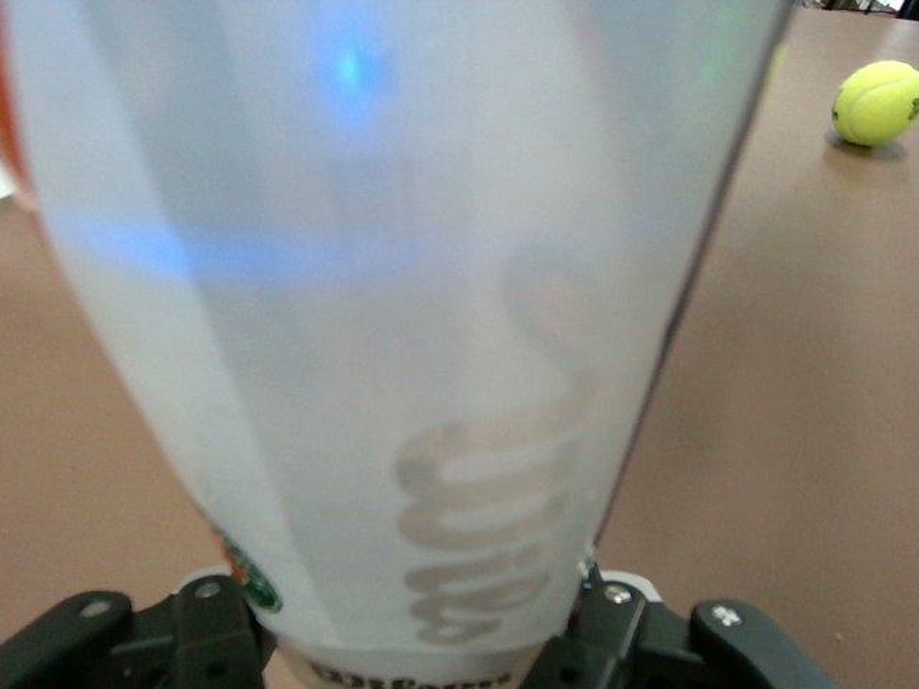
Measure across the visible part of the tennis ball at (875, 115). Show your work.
Real size ≈ 7.0 cm
Opposite edges: (875, 63), (875, 144)
Size in the image = 144 - 63 = 81 px
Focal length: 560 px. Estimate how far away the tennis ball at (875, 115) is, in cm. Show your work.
Depth = focal length * real size / size in the image = 560 * 7.0 / 81 = 48.4 cm
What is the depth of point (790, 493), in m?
0.24
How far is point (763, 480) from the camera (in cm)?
24.8
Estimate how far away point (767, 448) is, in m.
0.26
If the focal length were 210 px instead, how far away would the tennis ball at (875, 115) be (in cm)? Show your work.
Depth = focal length * real size / size in the image = 210 * 7.0 / 81 = 18.1 cm
